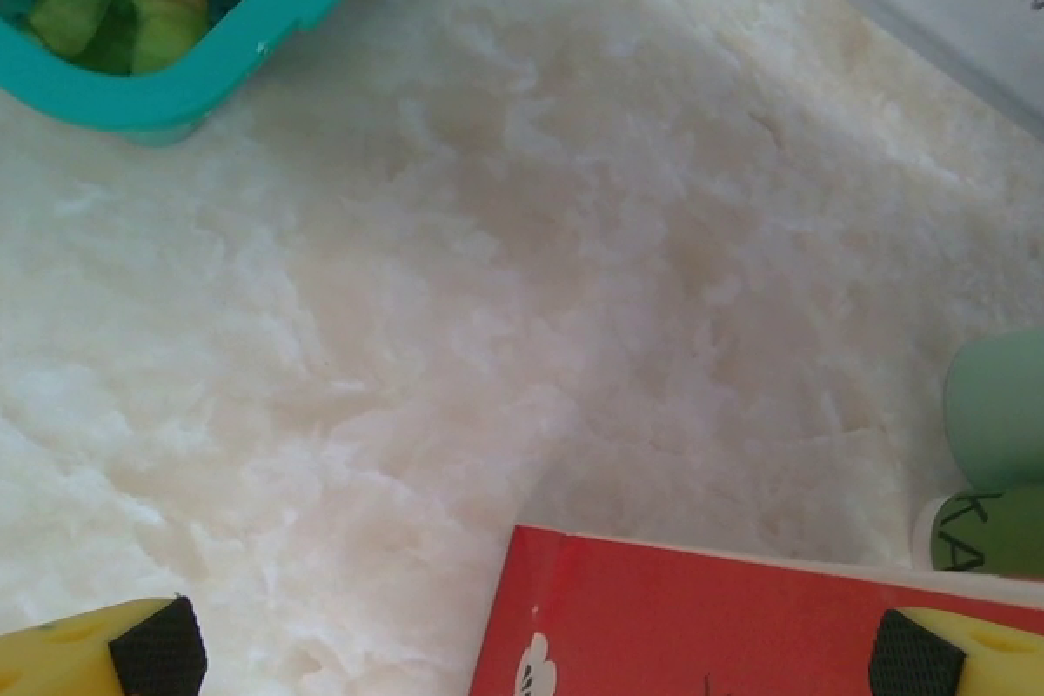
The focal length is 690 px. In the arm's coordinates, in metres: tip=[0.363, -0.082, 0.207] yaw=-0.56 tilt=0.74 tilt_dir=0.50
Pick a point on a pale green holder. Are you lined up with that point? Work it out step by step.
Pale green holder: at (1020, 390)
Going straight down, the gripper lands at: (333, 551)
Error right in the picture: about 0.349 m
Error up in the picture: about 0.083 m
Picture right, in the arm's axes = (cos(yaw), sin(yaw)) = (cos(-0.56), sin(-0.56)) = (0.847, -0.531)
Picture up, in the arm's axes = (-sin(yaw), cos(yaw)) = (0.531, 0.847)
Move = error right * picture right + error up * picture up = 0.349 * (0.847, -0.531) + 0.083 * (0.531, 0.847) = (0.340, -0.115) m
Goal = tip + move = (0.363, -0.082) + (0.340, -0.115) = (0.703, -0.197) m
Length of the move = sqrt(0.340^2 + (-0.115)^2) = 0.359 m
Lined up (within 0.02 m)? 0.359 >= 0.02, so no
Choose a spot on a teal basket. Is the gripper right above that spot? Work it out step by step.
Teal basket: at (157, 108)
Going straight down, the gripper lands at: (333, 551)
Error right in the picture: about -0.065 m
Error up in the picture: about 0.114 m
Picture right, in the arm's axes = (cos(yaw), sin(yaw)) = (cos(-0.56), sin(-0.56)) = (0.847, -0.531)
Picture up, in the arm's axes = (-sin(yaw), cos(yaw)) = (0.531, 0.847)
Move = error right * picture right + error up * picture up = -0.065 * (0.847, -0.531) + 0.114 * (0.531, 0.847) = (0.005, 0.131) m
Goal = tip + move = (0.363, -0.082) + (0.005, 0.131) = (0.368, 0.049) m
Length of the move = sqrt(0.005^2 + 0.131^2) = 0.131 m
Lined up (within 0.02 m)? 0.131 >= 0.02, so no
